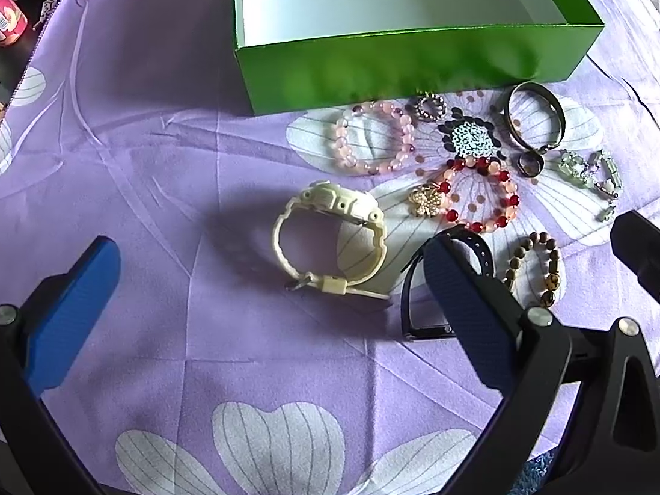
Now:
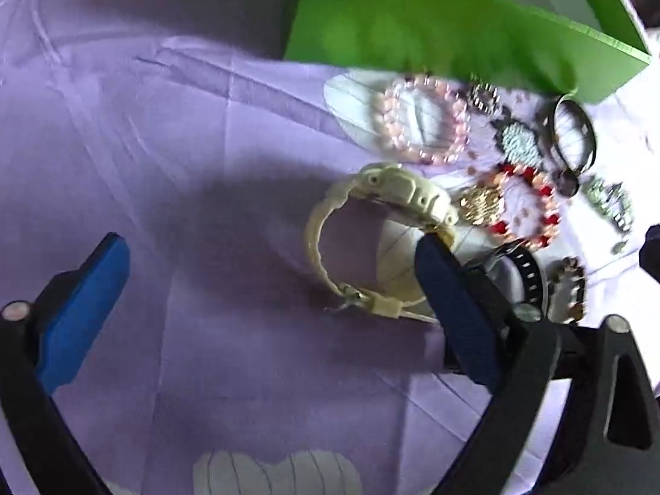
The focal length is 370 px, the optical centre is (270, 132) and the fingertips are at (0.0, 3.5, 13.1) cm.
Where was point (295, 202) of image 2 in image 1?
[269, 218]
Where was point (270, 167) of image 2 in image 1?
[251, 196]
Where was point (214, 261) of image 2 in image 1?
[219, 267]
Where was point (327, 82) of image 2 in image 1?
[289, 125]
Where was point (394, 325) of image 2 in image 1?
[354, 302]
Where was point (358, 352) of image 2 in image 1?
[329, 325]
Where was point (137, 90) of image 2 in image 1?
[156, 156]
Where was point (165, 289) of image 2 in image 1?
[187, 289]
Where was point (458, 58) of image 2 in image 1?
[404, 78]
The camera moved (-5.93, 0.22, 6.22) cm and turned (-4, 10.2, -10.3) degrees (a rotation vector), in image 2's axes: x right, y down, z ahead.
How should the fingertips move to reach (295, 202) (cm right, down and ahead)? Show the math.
In image 1: (269, 218)
Lens distortion: small
With the camera's turn undone = (269, 218) rotated by (4, -10.2, 10.3) degrees = (190, 185)
Parallax in x = 190 − 295 = -105 px
Pixels from centre = 190 − 270 = -80 px
Depth = (focal length × move right − pixels from centre × move ahead) / parallax = (370 × (-5.93) − (-80) × 6.22) / (-105) = (-2194.1 − (-497.6)) / (-105) = -1696.5 / (-105) = 16.2 cm
Right of the camera = (x − centre x) × depth / focal length = (295 − 270) × 16.2 / 370 = 1.1 cm
Down from the camera = (y − centre y) × depth / focal length = (202 − 132) × 16.2 / 370 = 3.1 cm
From the fingertips = (right, down, depth) − fingertips = (1.1, 3.1, 16.2) − (0.0, 3.5, 13.1) = (1.1, -0.4, 3.1) cm
Between the fingers? no
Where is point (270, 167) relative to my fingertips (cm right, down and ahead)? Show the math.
In image 1: (251, 196)
Lens distortion: small
With the camera's turn undone = (251, 196) rotated by (4, -10.2, 10.3) degrees = (175, 161)
Parallax in x = 175 − 270 = -95 px
Pixels from centre = 175 − 270 = -95 px
Depth = (focal length × move right − pixels from centre × move ahead) / parallax = (370 × (-5.93) − (-95) × 6.22) / (-95) = (-2194.1 − (-590.9)) / (-95) = -1603.2 / (-95) = 16.9 cm
Right of the camera = (x − centre x) × depth / focal length = (270 − 270) × 16.9 / 370 = 0.0 cm
Down from the camera = (y − centre y) × depth / focal length = (167 − 132) × 16.9 / 370 = 1.6 cm
From the fingertips = (right, down, depth) − fingertips = (0.0, 1.6, 16.9) − (0.0, 3.5, 13.1) = (0.0, -1.9, 3.8) cm
Between the fingers? no
